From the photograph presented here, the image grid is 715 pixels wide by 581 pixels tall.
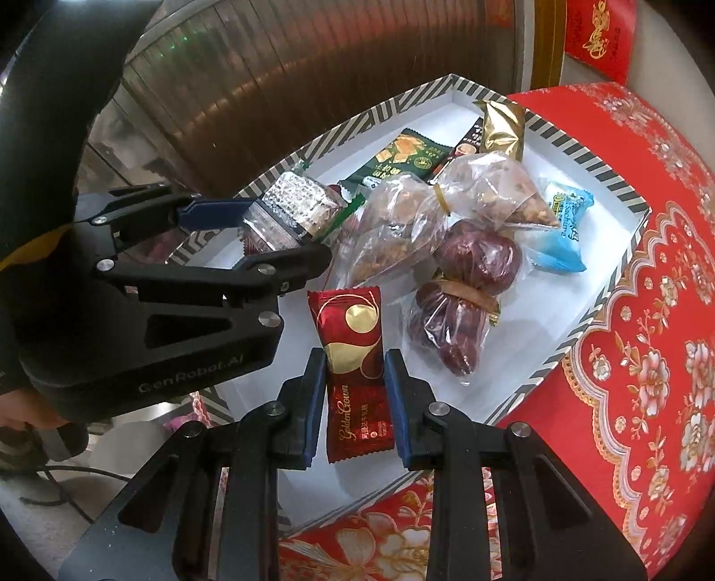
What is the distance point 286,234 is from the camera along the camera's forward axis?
134mm

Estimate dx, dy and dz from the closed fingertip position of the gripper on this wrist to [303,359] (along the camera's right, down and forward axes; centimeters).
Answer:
(-3.3, 0.5, 3.7)

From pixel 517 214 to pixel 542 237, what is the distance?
0.058m

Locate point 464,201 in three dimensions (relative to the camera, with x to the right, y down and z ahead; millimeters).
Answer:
(53, -43, 118)

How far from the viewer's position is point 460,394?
5.39 inches

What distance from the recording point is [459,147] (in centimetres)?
18.9

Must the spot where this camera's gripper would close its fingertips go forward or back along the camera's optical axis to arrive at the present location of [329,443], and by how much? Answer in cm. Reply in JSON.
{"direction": "back", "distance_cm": 2.3}

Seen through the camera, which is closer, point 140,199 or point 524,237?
point 140,199

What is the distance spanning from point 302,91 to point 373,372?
0.420m

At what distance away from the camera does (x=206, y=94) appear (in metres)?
0.273

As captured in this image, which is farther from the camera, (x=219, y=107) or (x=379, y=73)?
(x=379, y=73)

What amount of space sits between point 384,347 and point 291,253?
78 millimetres

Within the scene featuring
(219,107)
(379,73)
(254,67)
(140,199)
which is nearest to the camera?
(140,199)

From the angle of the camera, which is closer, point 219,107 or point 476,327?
point 476,327

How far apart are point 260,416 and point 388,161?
7.76 inches

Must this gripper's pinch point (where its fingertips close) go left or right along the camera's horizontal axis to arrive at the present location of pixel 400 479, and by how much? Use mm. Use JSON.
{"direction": "right", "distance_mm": 22}

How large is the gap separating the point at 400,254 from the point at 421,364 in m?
0.065

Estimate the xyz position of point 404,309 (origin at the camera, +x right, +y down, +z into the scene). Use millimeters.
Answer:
(30, 10, 162)

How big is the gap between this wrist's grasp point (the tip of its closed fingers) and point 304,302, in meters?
0.069

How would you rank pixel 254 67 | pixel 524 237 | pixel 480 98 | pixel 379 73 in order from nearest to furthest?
pixel 524 237
pixel 480 98
pixel 254 67
pixel 379 73

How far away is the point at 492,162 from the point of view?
111 mm

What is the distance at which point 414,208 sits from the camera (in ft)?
0.405

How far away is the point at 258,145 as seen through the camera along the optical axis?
1.278ft

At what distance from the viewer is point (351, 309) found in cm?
12.6

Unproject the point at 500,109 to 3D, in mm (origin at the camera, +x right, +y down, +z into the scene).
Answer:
(111, -139, 153)

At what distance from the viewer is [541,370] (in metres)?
0.108

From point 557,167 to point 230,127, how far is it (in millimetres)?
427
